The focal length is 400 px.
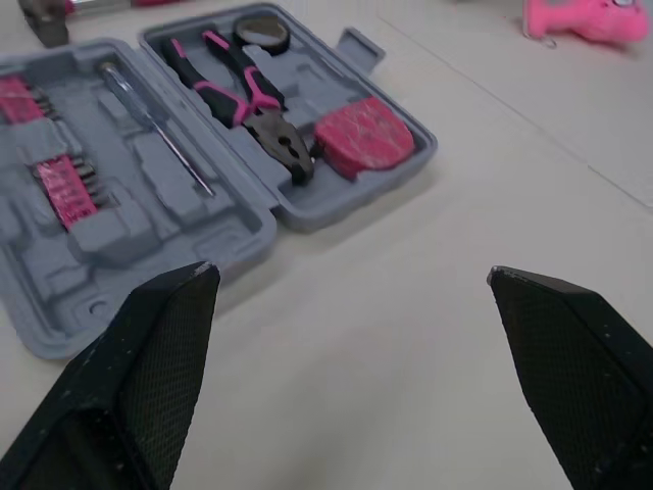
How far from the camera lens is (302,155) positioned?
0.801 ft

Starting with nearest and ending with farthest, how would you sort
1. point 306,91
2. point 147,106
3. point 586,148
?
point 147,106 < point 306,91 < point 586,148

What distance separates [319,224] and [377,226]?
0.037 m

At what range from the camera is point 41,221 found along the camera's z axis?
0.194 meters

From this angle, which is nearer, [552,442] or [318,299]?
[552,442]

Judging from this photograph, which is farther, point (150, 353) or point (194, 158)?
point (194, 158)

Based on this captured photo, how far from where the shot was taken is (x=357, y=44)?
295 mm

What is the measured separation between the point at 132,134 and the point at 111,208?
0.065m

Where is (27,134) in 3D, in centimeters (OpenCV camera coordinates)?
(-16.7, -6.3, 21.9)

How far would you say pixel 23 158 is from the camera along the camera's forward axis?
21.1 centimetres

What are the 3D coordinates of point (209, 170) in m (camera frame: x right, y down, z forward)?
(-0.067, -0.044, 0.226)

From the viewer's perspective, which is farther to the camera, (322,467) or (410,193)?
(410,193)

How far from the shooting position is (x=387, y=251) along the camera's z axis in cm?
23.1

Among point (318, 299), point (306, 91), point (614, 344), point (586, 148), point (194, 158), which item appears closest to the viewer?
point (614, 344)

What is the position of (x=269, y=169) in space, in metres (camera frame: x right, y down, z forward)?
(-0.034, -0.046, 0.233)

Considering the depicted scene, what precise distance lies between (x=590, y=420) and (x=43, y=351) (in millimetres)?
183

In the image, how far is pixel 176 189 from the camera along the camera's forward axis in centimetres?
21.5

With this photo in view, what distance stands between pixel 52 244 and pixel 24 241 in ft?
0.041

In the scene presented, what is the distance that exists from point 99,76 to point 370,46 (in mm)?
189

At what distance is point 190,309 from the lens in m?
0.082

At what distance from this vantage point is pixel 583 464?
6.8 centimetres

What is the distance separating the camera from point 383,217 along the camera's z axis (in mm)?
244

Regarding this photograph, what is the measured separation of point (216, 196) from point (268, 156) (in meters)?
0.042
